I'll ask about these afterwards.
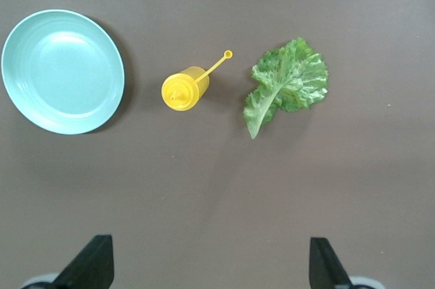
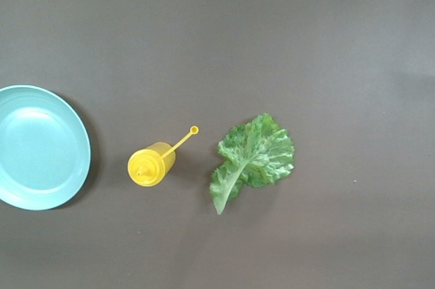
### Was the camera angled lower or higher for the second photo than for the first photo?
higher

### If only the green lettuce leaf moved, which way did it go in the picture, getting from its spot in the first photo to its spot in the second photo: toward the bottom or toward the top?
toward the bottom

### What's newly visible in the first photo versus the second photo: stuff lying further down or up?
down

